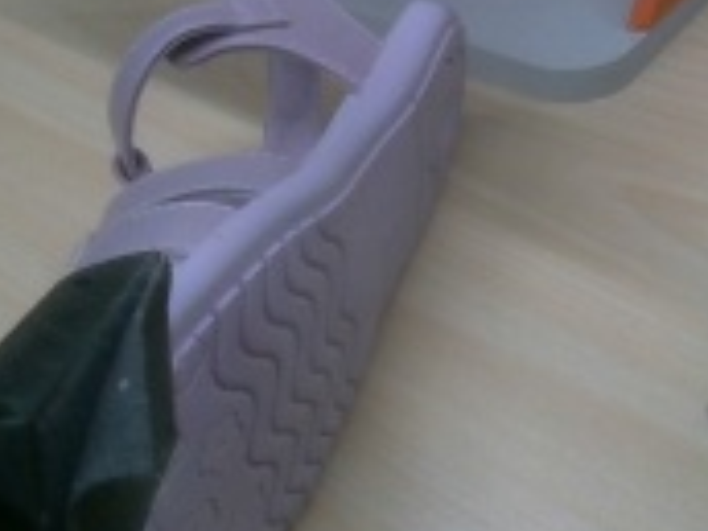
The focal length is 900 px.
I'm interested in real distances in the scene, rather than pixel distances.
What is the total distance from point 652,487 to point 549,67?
13.8 cm

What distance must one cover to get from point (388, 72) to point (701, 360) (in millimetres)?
97

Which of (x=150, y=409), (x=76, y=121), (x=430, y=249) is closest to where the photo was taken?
(x=150, y=409)

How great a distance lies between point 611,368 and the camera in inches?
8.06

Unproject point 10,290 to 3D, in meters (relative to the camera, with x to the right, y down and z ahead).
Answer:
(-0.097, 0.007, 0.255)

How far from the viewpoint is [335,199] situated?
0.565 ft

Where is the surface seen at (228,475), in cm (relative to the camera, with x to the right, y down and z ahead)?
(-2.1, 3.6, 15.3)

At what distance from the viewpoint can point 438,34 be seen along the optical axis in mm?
221

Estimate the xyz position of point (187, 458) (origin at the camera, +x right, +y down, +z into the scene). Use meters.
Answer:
(-0.026, 0.030, 0.140)

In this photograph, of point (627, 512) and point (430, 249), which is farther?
point (430, 249)

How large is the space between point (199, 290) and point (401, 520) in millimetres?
77

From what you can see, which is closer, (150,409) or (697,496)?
(150,409)

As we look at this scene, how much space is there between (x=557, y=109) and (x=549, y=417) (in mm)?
112

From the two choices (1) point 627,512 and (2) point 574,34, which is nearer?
(1) point 627,512

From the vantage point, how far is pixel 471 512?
0.186 metres

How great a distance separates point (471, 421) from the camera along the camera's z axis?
20.1 cm

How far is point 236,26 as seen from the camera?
0.207m

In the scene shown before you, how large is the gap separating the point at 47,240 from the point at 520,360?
0.146 metres

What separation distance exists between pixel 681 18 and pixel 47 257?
0.212 metres

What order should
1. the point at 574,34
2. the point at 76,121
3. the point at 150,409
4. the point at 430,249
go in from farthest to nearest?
1. the point at 76,121
2. the point at 574,34
3. the point at 430,249
4. the point at 150,409

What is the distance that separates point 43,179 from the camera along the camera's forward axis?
0.290 meters

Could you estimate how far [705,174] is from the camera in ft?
0.797

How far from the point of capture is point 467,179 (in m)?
0.257
